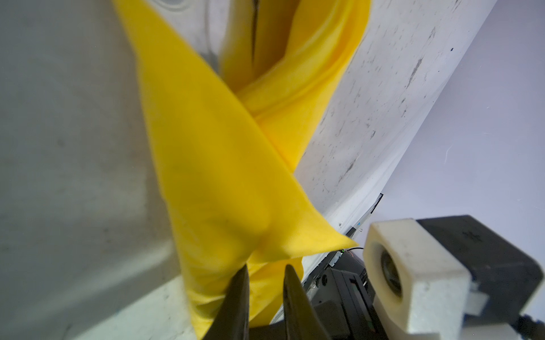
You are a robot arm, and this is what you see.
The distance between the camera and pixel <76, 324> comes out to 6 centimetres.
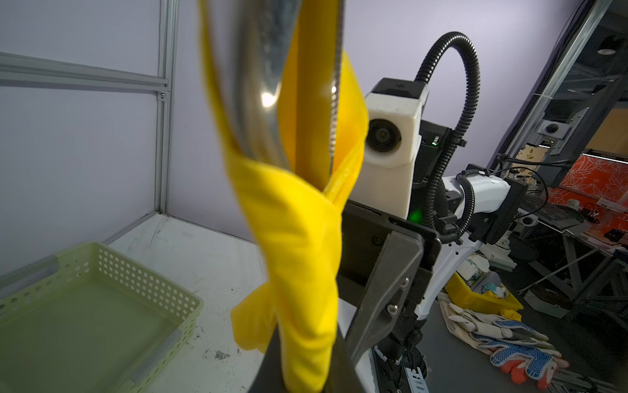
The distance between the camera and pixel <511, 320> comes out to 67 centimetres.
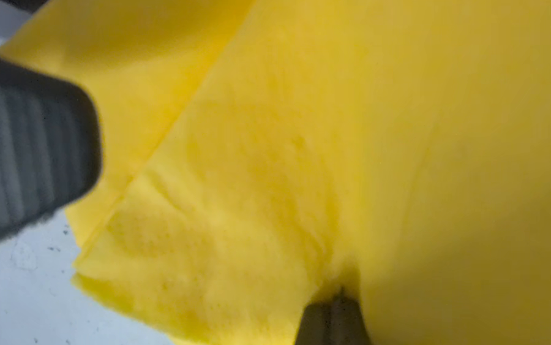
The distance between the camera and pixel <236, 85> comes out to 8 centimetres.
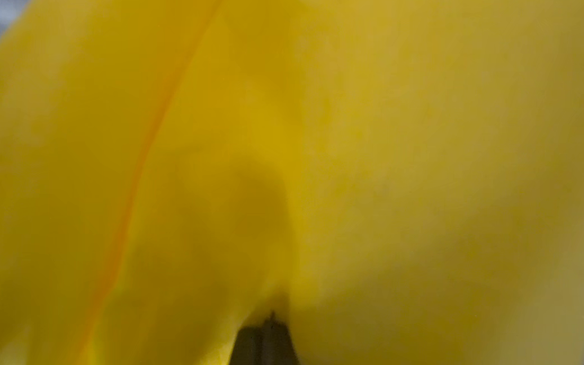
The distance between the camera and pixel <378, 266> comes out to 7 centimetres.
